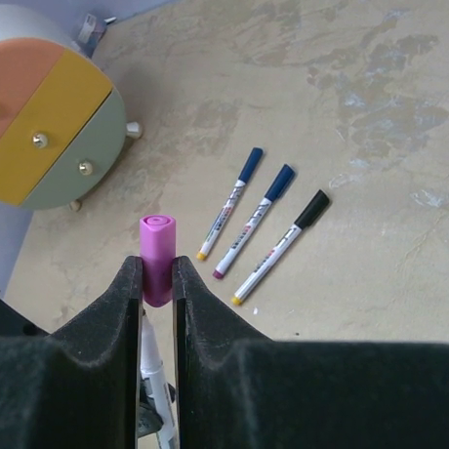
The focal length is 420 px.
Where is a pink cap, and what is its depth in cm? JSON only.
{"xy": [156, 224], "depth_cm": 13.6}
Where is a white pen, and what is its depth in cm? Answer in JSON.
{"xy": [285, 175], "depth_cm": 43.7}
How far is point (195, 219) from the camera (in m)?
0.509
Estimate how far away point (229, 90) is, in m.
0.549
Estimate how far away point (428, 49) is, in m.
0.395
